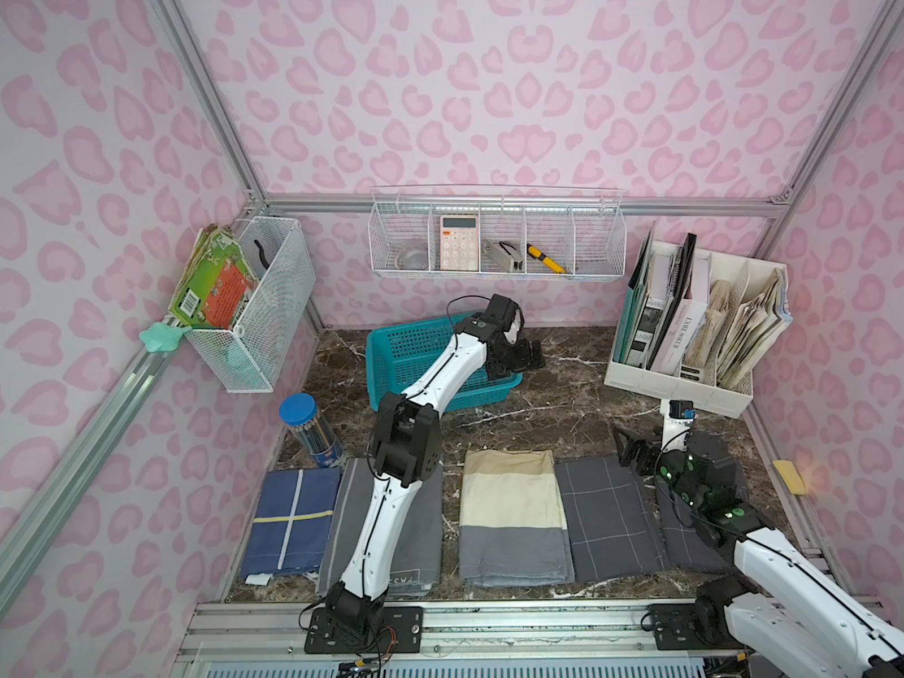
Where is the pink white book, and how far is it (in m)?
(673, 350), 1.010 m
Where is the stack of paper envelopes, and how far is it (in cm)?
(749, 331), 93.9 cm
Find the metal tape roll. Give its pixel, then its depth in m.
(416, 261), 0.987 m
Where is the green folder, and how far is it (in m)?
(634, 299), 0.894 m
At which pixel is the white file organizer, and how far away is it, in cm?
(696, 325), 94.9 cm
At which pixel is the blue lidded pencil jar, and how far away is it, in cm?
(300, 412), 80.7 cm
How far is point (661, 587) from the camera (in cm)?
79.4
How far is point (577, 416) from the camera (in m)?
1.038
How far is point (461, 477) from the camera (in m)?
0.934
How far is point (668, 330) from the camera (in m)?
0.917
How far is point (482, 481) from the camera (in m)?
0.918
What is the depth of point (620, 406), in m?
1.055
